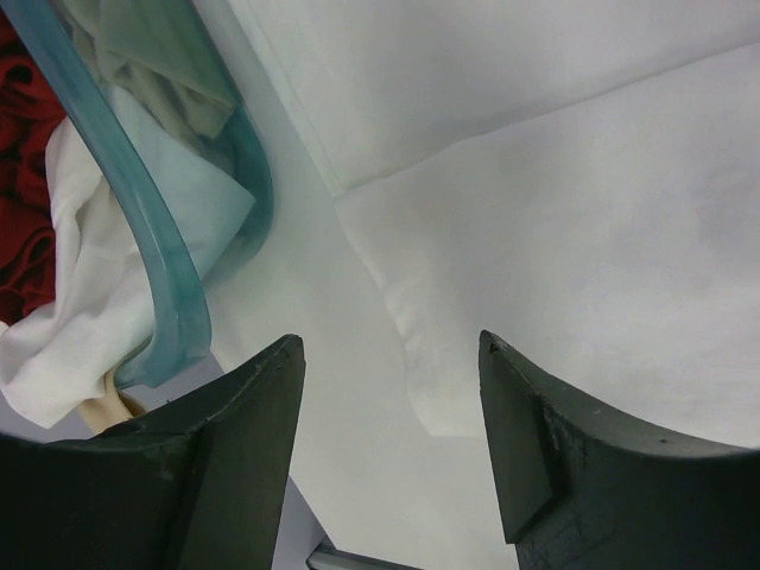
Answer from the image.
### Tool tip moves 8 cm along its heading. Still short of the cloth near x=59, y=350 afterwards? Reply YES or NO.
NO

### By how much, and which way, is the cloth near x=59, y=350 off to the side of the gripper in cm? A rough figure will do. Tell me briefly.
15 cm to the left or so.

